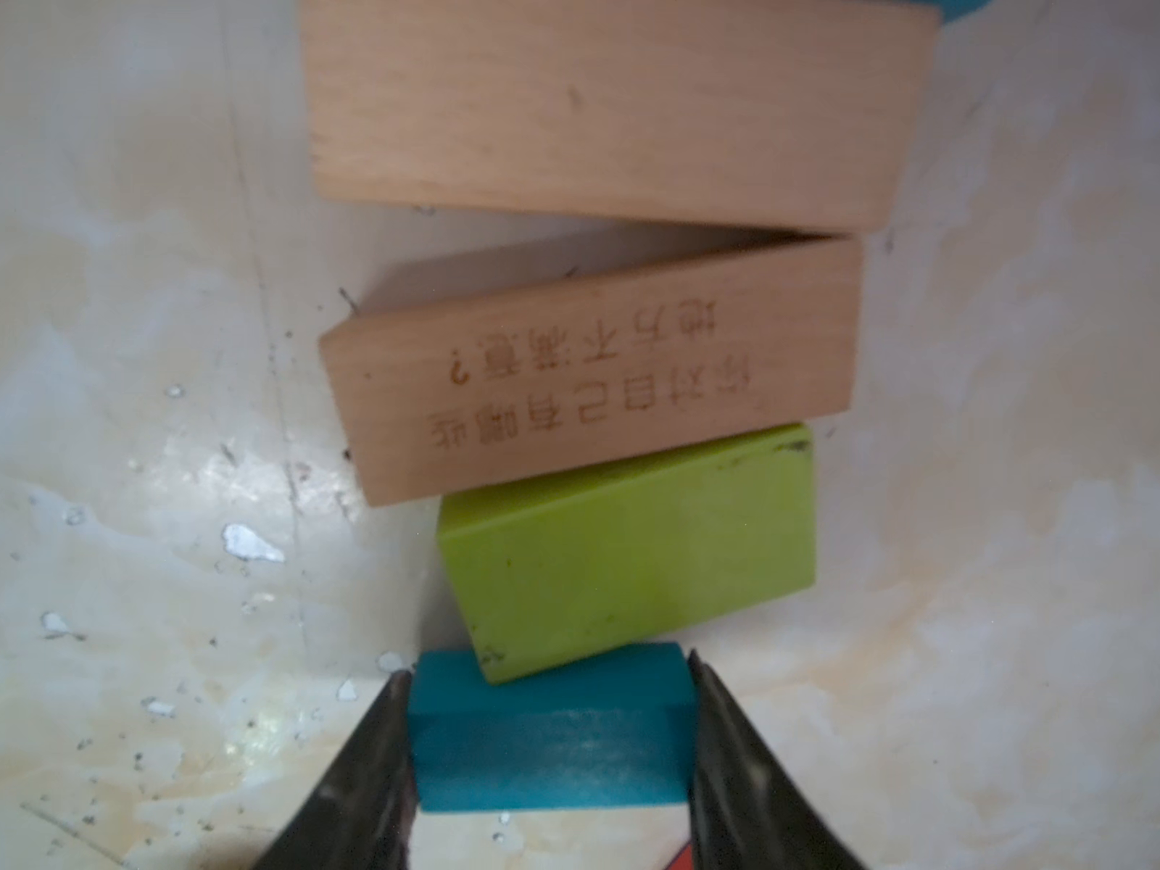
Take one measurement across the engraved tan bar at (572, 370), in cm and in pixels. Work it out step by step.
Actual size ~ 7.6 cm
Endpoints: (340, 415), (857, 316)
Size in the image = sqrt((857 - 340)**2 + (415 - 316)**2) = 526 px
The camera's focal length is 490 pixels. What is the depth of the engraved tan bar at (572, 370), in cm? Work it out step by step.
Distance = focal length * actual size / size in the image = 490 * 7.6 / 526 = 7.1 cm
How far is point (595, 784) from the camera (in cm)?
8.6
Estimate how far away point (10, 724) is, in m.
0.095
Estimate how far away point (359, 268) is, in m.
0.075
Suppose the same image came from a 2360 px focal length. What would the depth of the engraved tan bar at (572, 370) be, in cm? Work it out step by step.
Distance = focal length * actual size / size in the image = 2360 * 7.6 / 526 = 34.1 cm
